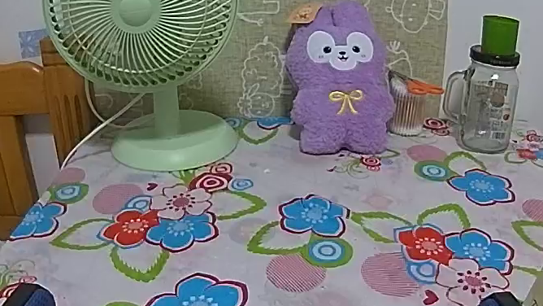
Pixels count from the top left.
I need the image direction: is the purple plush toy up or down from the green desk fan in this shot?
down
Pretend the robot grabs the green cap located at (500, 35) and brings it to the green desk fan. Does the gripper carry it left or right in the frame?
left
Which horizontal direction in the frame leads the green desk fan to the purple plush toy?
right
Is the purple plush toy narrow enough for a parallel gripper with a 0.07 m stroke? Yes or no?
no
